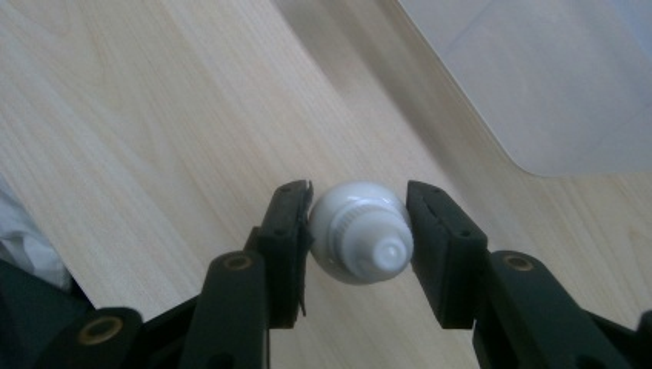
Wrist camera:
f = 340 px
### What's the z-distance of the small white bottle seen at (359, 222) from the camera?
The distance from the camera to the small white bottle seen at (359, 222) is 3.1 in.

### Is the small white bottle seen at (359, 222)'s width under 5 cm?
Yes.

